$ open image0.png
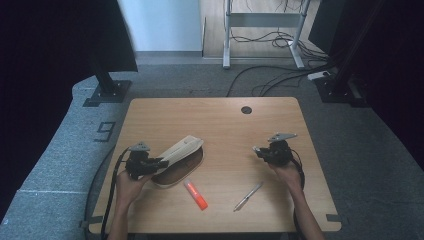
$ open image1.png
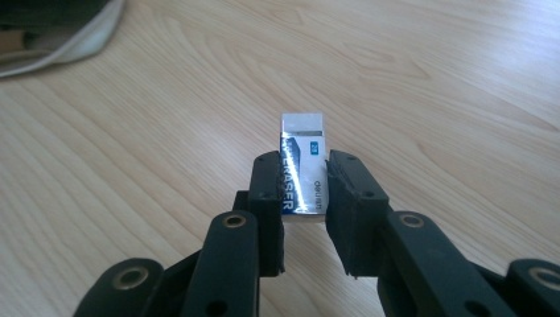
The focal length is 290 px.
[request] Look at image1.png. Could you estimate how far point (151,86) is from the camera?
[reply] Point (151,86) sits about 7.9 in away.
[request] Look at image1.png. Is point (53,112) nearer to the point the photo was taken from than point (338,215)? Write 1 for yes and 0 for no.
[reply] 0
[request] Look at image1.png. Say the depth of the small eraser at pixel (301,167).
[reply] 3.7 in or so.
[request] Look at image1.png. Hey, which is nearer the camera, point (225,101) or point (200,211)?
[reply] It's point (200,211).
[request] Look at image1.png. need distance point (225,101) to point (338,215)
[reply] My estimate is 5.0 in.
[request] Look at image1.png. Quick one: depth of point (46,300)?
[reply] It's 5.4 in away.
